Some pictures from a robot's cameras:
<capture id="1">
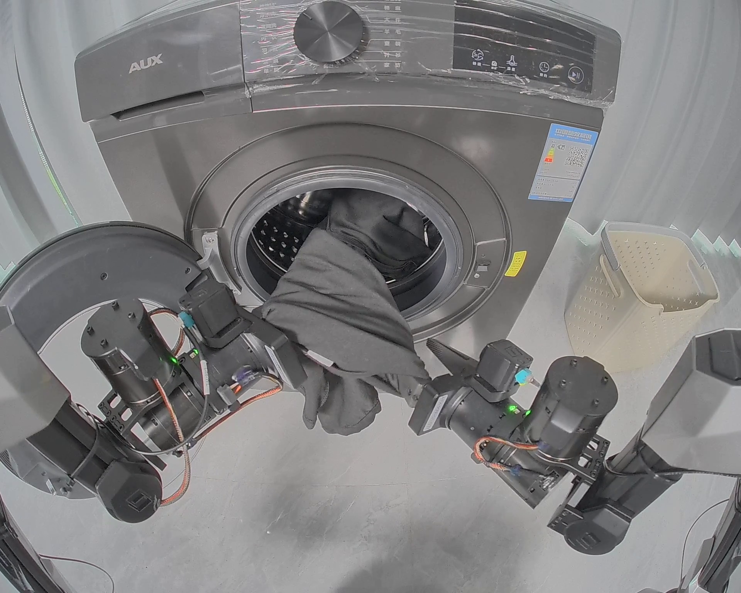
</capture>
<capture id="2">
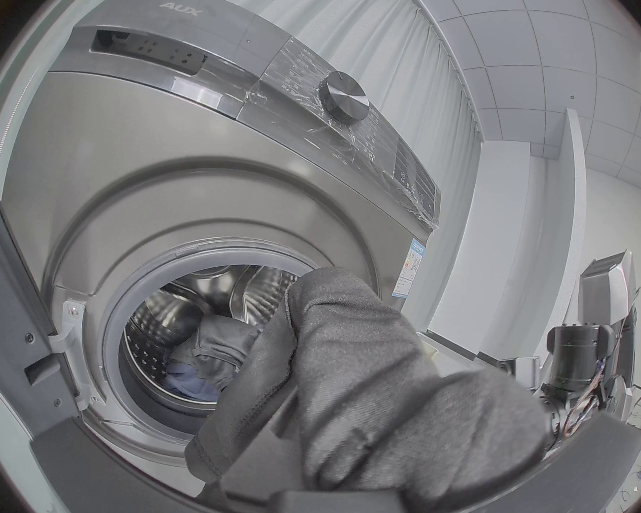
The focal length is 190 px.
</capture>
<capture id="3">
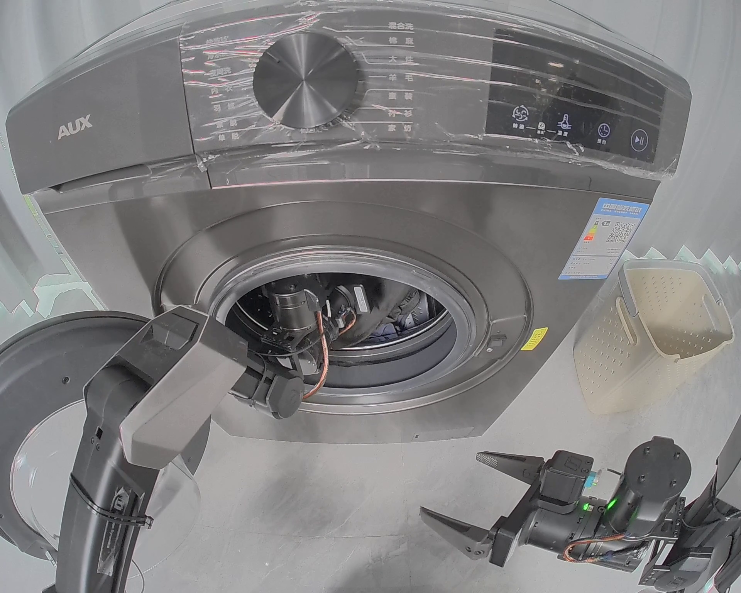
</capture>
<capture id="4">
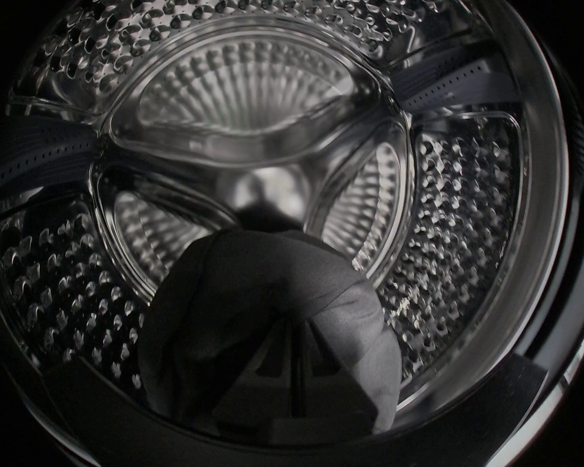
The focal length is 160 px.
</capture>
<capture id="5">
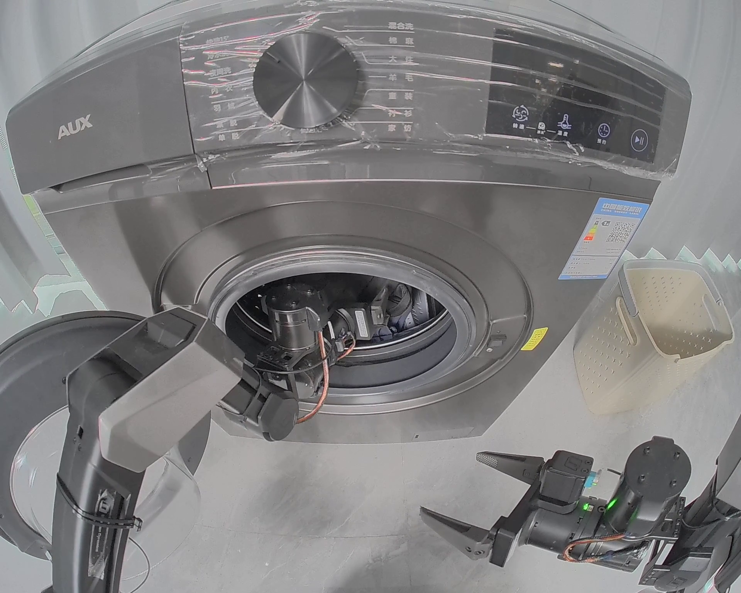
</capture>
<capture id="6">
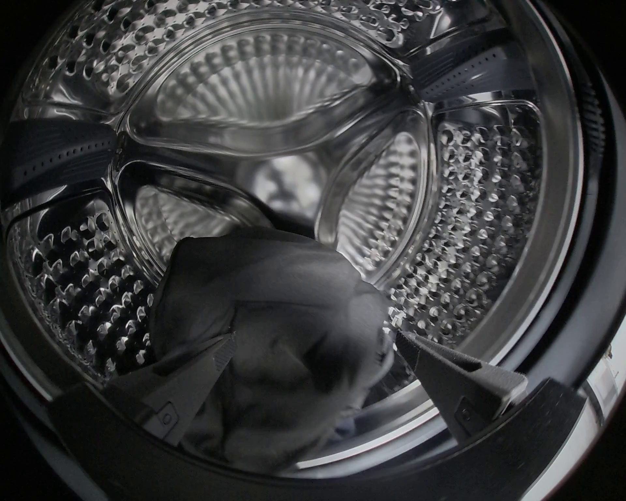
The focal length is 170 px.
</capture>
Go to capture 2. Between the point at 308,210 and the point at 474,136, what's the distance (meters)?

Roughly 2.94 m in a straight line.

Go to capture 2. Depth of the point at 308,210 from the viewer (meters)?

That's 0.20 m.

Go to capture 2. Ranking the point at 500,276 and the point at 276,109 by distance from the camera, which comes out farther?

The point at 500,276 sits farther back.

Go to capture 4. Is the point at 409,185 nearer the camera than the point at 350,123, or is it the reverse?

The point at 350,123.

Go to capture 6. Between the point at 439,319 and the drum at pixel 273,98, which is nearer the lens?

That would be the drum at pixel 273,98.

